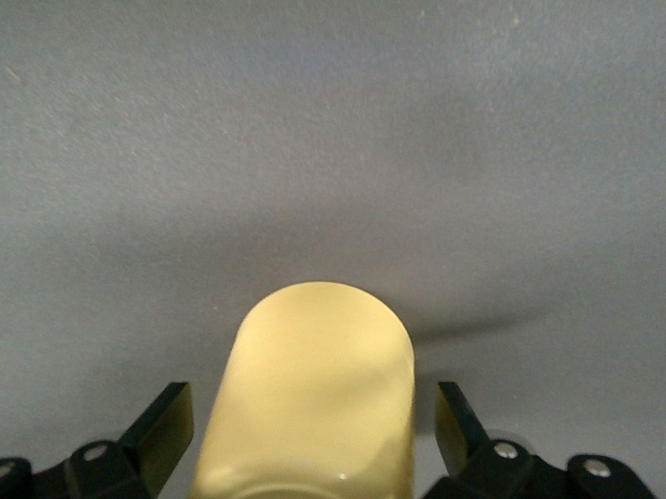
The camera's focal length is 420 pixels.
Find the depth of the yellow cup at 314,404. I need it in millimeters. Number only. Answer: 108
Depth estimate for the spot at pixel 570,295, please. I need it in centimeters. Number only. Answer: 16.3
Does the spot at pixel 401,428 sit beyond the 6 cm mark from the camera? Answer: Yep
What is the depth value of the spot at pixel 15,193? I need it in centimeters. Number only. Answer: 15.6
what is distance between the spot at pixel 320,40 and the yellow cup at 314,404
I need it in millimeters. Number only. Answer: 115
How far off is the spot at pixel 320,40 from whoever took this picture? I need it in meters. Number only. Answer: 0.139
